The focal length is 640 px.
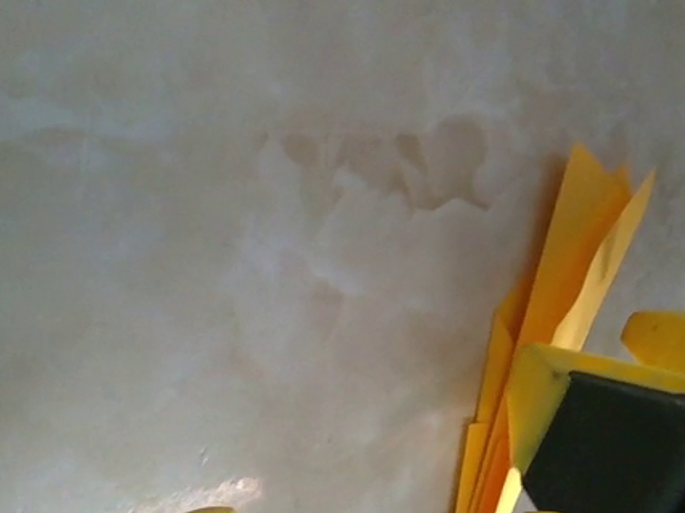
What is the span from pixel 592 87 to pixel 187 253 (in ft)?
0.568

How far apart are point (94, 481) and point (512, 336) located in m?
0.142

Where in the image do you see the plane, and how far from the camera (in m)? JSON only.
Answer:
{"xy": [570, 266], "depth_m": 0.229}

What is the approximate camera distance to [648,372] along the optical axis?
0.515 ft

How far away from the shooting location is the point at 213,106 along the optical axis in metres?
0.135

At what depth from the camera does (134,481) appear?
5.10 inches

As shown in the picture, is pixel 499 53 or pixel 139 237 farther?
pixel 499 53

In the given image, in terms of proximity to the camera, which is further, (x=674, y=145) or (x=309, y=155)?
(x=674, y=145)

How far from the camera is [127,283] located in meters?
0.126

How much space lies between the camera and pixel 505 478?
0.693ft

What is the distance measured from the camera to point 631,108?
0.844ft

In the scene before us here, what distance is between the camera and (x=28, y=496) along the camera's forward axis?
11.6 cm

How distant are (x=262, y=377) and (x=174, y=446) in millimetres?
25

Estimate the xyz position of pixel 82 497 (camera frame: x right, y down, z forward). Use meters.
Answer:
(-0.051, 0.047, 0.123)

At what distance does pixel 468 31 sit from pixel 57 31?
115 millimetres

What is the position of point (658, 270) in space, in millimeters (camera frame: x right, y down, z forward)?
(150, 7, 293)

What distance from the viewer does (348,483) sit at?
0.170 meters

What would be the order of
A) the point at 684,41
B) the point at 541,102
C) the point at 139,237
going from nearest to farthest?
the point at 139,237 < the point at 541,102 < the point at 684,41
